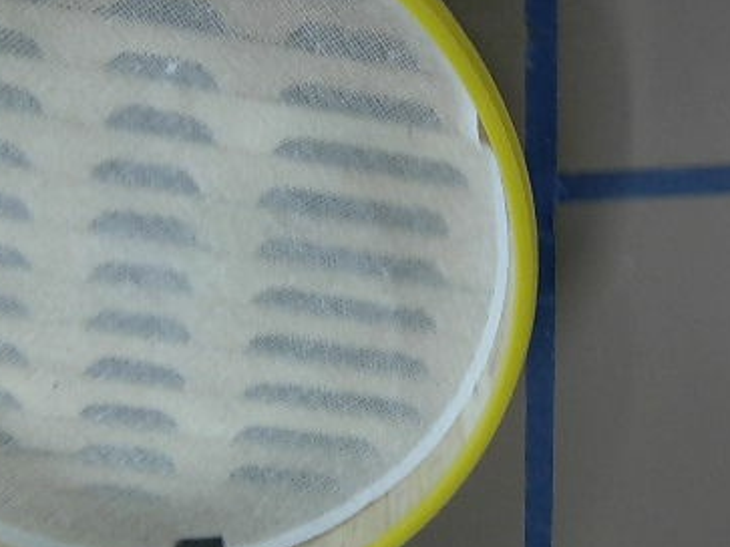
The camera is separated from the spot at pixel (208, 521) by 12.5 inches.
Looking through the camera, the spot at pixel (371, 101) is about 10.4 inches away.
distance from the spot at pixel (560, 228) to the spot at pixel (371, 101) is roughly 3.3 inches
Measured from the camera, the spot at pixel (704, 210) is 11.9 inches away.
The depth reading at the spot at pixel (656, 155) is 11.6 inches.
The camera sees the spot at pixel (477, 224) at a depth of 10.7 inches.
